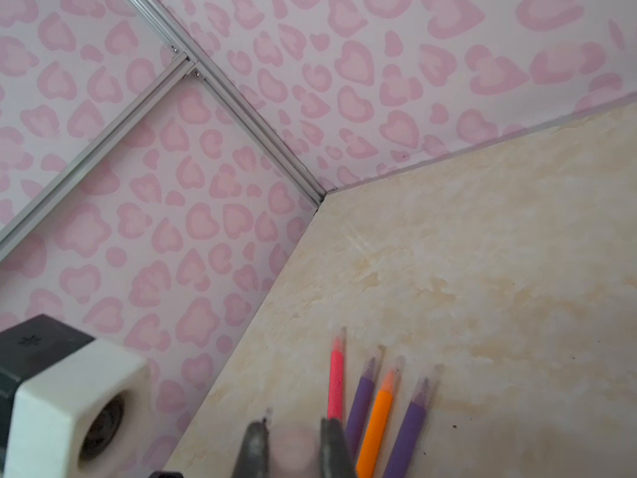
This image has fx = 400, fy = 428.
Q: which is nearer, the point at <295, 180> or the point at <430, 303>
Use a full sentence.
A: Looking at the point at <295, 180> and the point at <430, 303>, the camera sits closer to the point at <430, 303>.
Q: Need the closer of the point at <610, 318> and the point at <535, 87> to the camera. Use a full sentence.
A: Between the point at <610, 318> and the point at <535, 87>, the one more in the foreground is the point at <610, 318>.
Q: Is the point at <235, 200> less than 0.4 m out from the lens? Yes or no?
A: No.
Q: How far away does the point at <241, 9> sit from the point where this was shot? [metres] Use a full sentence.
A: The estimated depth of the point at <241, 9> from the camera is 0.654 m.
